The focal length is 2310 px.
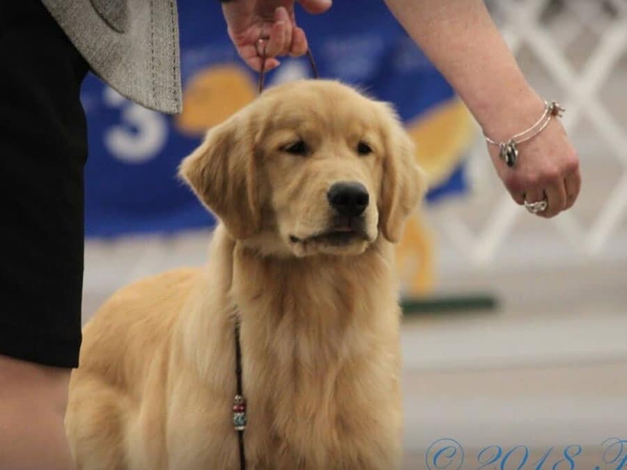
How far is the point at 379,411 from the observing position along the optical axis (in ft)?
15.6

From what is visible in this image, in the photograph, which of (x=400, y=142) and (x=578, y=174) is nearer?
(x=578, y=174)

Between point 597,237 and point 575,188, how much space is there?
11.4 meters

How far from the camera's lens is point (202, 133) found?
12.6 meters

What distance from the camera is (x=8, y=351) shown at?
10.2ft

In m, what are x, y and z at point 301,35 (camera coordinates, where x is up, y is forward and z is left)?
(0.43, 5.01, 0.03)

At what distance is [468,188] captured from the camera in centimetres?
1302

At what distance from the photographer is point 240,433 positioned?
15.2 ft

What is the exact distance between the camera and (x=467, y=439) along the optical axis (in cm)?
746

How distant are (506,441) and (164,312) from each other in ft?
6.35

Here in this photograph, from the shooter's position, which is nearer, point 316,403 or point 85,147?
point 85,147

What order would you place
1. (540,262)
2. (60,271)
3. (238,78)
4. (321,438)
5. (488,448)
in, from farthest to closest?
1. (540,262)
2. (238,78)
3. (488,448)
4. (321,438)
5. (60,271)

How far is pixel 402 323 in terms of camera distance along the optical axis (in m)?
12.4

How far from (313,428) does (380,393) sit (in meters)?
0.20

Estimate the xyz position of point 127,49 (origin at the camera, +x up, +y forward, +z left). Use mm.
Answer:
(282, 3516, 282)

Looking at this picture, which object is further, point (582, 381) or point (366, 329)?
point (582, 381)

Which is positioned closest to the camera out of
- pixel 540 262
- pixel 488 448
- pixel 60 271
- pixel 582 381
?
pixel 60 271

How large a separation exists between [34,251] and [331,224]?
155 centimetres

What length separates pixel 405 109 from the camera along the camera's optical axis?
12453 mm

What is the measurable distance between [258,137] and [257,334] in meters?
0.46

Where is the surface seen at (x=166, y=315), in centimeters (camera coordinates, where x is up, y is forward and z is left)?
(-20, 573, 36)

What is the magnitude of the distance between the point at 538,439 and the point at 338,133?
8.66 ft

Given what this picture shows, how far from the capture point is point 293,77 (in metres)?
12.3
